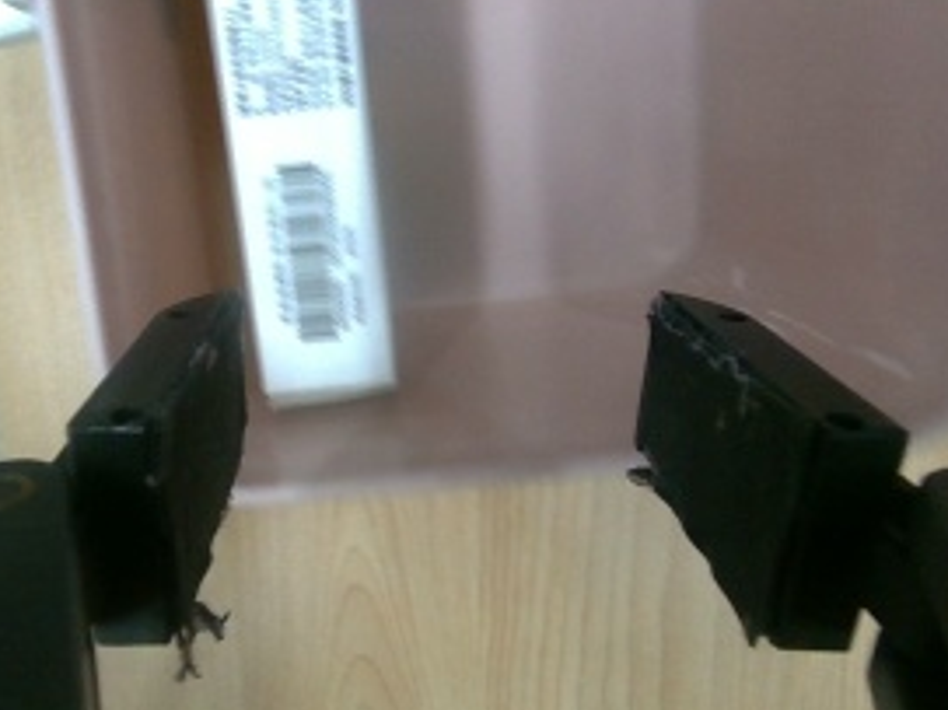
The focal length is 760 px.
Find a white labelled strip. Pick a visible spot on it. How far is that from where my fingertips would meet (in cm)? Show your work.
Where the fingertips would meet: at (429, 372), depth ≈ 11.2 cm
White labelled strip: at (306, 141), depth ≈ 15.2 cm
Ahead = object depth − fingertip depth = 15.2 − 11.2 = 4.0 cm
Right of the fingertips ≈ -2.1 cm
Down from the fingertips ≈ -4.3 cm
Total distance = √(ahead² + right² + down²) = √(4.0² + (-2.1)² + (-4.3)²) = 6.2 cm
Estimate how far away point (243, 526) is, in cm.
27.4
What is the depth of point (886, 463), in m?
0.070
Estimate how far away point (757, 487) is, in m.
0.079
